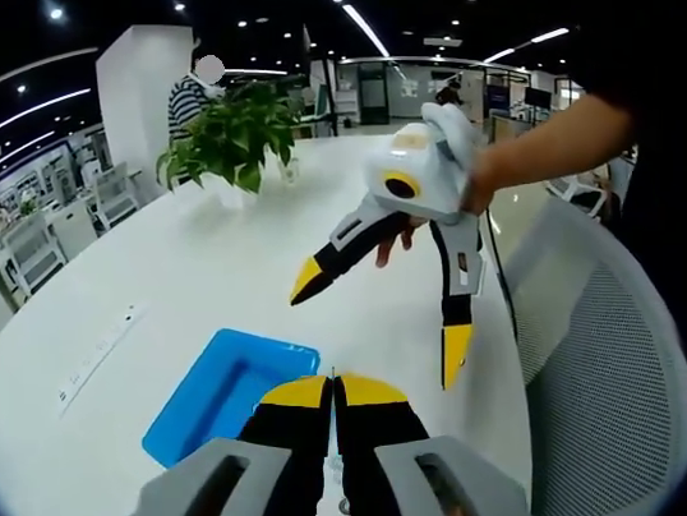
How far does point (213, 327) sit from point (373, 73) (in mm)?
6459

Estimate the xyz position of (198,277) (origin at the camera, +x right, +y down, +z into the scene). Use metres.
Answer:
(-0.267, 0.037, 0.448)

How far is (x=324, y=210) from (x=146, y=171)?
2769 mm

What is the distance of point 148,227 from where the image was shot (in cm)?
68.9

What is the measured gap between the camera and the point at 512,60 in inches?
149.68

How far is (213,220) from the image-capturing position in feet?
2.18

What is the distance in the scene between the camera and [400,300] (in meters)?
0.37

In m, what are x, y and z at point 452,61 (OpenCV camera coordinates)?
(2.483, -4.316, 4.459)

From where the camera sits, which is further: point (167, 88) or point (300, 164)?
point (167, 88)

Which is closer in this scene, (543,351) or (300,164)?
(543,351)

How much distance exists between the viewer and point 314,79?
5.679 ft

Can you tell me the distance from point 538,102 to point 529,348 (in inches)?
209.72

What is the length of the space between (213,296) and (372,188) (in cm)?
32.8

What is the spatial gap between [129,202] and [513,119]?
20.095 feet

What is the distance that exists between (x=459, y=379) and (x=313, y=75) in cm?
218.2

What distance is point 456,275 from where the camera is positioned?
0.19 meters

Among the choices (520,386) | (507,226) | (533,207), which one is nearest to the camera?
(520,386)

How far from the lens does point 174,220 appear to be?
2.320ft

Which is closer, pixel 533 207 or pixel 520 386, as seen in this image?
pixel 520 386

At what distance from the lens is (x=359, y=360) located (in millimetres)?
291

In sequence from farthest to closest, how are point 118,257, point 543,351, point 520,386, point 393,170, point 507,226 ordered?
point 507,226 → point 118,257 → point 543,351 → point 520,386 → point 393,170

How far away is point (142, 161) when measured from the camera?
7.372ft

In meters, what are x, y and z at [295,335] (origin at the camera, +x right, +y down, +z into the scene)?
(-0.060, 0.099, 0.331)
